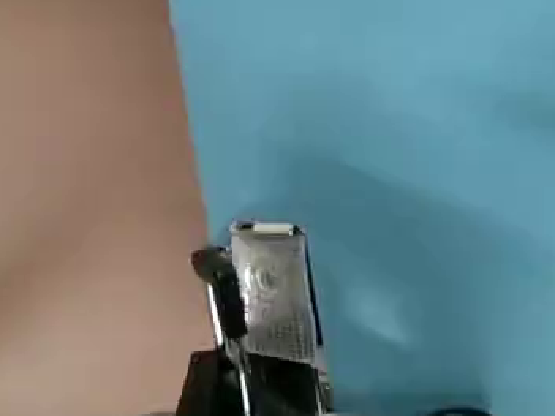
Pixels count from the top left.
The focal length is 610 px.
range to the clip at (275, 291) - 0.126m
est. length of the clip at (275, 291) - 0.028m
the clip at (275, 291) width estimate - 0.015m
